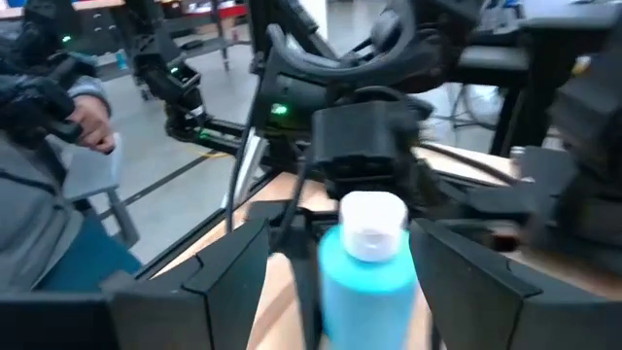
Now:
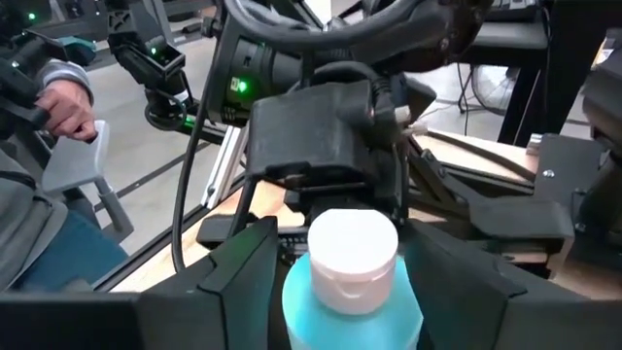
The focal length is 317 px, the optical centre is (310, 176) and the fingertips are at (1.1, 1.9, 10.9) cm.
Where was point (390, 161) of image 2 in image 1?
[407, 161]
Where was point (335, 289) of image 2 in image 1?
[361, 241]
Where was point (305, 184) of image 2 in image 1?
[345, 175]
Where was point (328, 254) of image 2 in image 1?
[359, 217]
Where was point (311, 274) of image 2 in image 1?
[344, 233]
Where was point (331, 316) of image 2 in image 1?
[355, 263]
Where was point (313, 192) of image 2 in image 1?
[349, 182]
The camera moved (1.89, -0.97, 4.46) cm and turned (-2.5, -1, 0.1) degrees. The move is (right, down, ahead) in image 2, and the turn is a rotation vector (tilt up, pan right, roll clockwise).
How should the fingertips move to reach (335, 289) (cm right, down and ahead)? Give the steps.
In image 1: (361, 241)
Lens distortion: small
Without the rotation = (361, 241) rotated by (2.5, 1, -0.1) degrees = (366, 227)
Shift in y = 227 - 289 = -62 px
Pixels from centre = 227 - 176 = 51 px
Depth = (focal length × move down - pixels from centre × move ahead) / shift = (317 × (-0.97) - 51 × 4.46) / (-62) = (-307.49 - 227.46) / (-62) = -534.95 / (-62) = 8.6 cm
Right of the camera = (x - centre x) × depth / focal length = (335 - 310) × 8.6 / 317 = 0.7 cm
Down from the camera = (y - centre y) × depth / focal length = (289 - 176) × 8.6 / 317 = 3.1 cm
From the fingertips = (right, down, depth) - fingertips = (0.7, 3.1, 8.6) - (1.1, 1.9, 10.9) = (-0.4, 1.2, -2.3) cm
If I closed now, would that point be between the fingertips? maybe
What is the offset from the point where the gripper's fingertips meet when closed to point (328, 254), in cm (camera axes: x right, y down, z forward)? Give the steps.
In image 1: (359, 217)
Lens distortion: small
Without the rotation = (359, 217) rotated by (2.5, 1, -0.1) degrees = (364, 203)
Shift in y = 203 - 254 = -51 px
Pixels from centre = 203 - 176 = 27 px
Depth = (focal length × move down - pixels from centre × move ahead) / shift = (317 × (-0.97) - 27 × 4.46) / (-51) = (-307.49 - 120.42) / (-51) = -427.91 / (-51) = 8.4 cm
Right of the camera = (x - centre x) × depth / focal length = (328 - 310) × 8.4 / 317 = 0.5 cm
Down from the camera = (y - centre y) × depth / focal length = (254 - 176) × 8.4 / 317 = 2.1 cm
From the fingertips = (right, down, depth) - fingertips = (0.5, 2.1, 8.4) - (1.1, 1.9, 10.9) = (-0.6, 0.2, -2.5) cm
If I closed now, would that point be between the fingertips? yes
